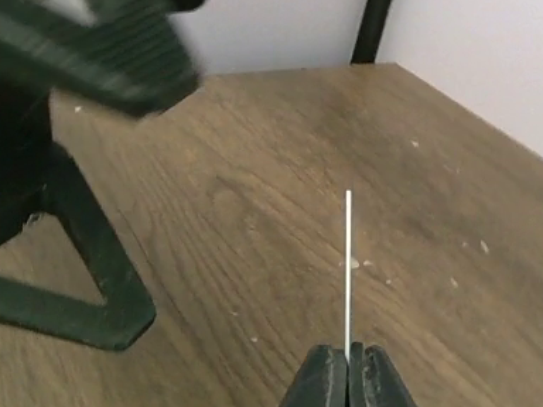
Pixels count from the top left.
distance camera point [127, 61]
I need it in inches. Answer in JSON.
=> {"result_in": 3.4}
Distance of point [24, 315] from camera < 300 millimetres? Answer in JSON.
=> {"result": true}
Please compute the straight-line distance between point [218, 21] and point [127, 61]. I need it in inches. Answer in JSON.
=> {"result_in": 26.9}
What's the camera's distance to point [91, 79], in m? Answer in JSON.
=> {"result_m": 0.085}
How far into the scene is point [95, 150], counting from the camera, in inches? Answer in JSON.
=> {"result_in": 20.4}
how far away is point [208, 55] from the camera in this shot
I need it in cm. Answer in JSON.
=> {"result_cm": 75.5}
